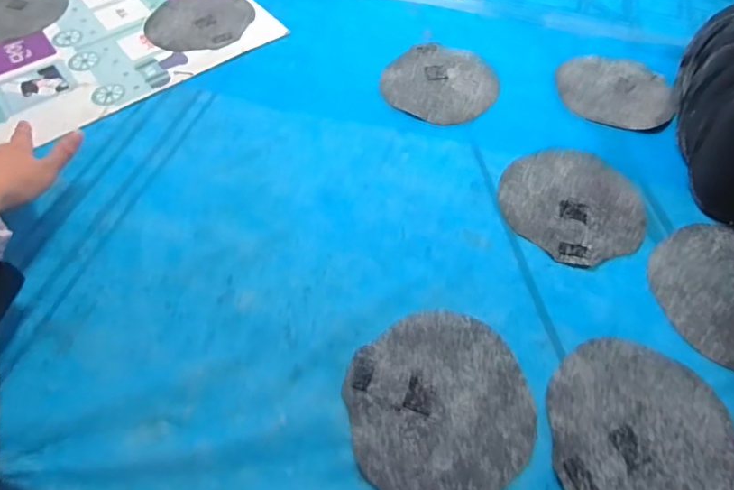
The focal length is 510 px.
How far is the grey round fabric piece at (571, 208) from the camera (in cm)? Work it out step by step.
Edge pixels: (499, 206), (645, 207)
Actual size ≈ 15.5 cm
Apparent size = √((645 - 499)² + (207 - 206)²) = 146 px
Distance from the camera = focal length · actual size / apparent size = 510 · 15.5 / 146 = 54.1 cm
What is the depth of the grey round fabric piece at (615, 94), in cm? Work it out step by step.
Edge pixels: (555, 85), (674, 101)
Actual size ≈ 15.3 cm
Apparent size = √((674 - 555)² + (101 - 85)²) = 120 px
Distance from the camera = focal length · actual size / apparent size = 510 · 15.3 / 120 = 65.0 cm
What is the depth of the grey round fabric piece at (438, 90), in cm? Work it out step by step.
Edge pixels: (382, 72), (497, 99)
Actual size ≈ 15.1 cm
Apparent size = √((497 - 382)² + (99 - 72)²) = 118 px
Distance from the camera = focal length · actual size / apparent size = 510 · 15.1 / 118 = 65.3 cm
